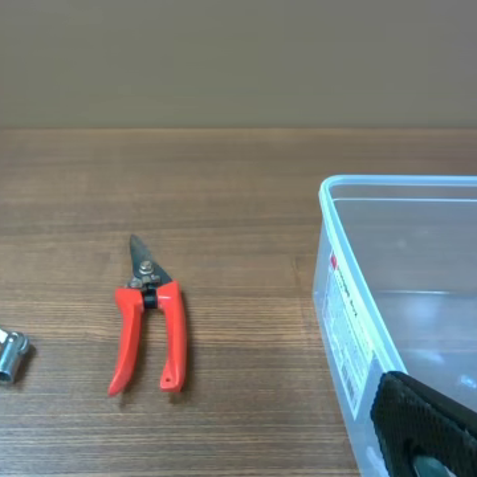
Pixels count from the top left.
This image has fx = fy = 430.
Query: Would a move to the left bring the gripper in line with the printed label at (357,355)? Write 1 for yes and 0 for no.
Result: 0
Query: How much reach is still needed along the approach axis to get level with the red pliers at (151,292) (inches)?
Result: 8.5
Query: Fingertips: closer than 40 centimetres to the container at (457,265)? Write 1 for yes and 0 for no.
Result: 1
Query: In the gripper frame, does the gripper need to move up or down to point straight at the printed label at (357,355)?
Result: down
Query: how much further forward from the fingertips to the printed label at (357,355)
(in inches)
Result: 3.6
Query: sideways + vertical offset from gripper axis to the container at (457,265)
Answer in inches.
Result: right: 8.3, down: 3.3
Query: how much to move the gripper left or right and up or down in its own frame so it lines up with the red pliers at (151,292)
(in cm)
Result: left: 1.8, down: 11.3
